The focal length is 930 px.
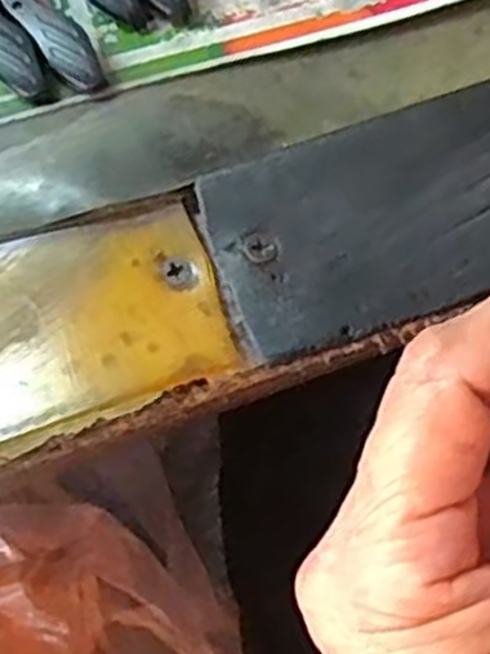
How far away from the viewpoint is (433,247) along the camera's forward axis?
21.5cm

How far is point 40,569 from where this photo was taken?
35.9 cm

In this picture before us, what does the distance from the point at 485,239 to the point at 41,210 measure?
0.105 meters

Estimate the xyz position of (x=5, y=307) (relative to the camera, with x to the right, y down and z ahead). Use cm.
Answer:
(-5.5, -0.5, 22.1)

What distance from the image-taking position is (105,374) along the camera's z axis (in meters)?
0.219

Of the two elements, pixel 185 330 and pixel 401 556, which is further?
pixel 185 330

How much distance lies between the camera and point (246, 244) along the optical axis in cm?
21.7

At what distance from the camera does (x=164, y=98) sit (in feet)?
0.766

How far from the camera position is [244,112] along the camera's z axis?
233mm

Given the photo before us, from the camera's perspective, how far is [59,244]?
0.226 meters

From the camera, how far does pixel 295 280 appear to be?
215mm

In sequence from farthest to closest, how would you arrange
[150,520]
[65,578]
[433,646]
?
1. [150,520]
2. [65,578]
3. [433,646]

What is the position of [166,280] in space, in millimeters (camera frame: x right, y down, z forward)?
(-18, -11, 225)

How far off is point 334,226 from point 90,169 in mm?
61

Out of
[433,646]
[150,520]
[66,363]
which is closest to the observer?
[433,646]

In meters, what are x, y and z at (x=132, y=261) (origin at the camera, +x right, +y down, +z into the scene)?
(-0.027, -0.016, 0.226)

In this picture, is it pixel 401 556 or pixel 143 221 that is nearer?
pixel 401 556

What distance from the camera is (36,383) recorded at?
21.4 cm

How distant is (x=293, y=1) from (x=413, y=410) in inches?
5.33

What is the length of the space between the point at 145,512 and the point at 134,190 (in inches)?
13.02

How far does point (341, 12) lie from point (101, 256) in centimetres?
9.0

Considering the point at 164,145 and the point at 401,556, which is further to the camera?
the point at 164,145

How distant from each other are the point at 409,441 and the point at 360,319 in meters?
0.065
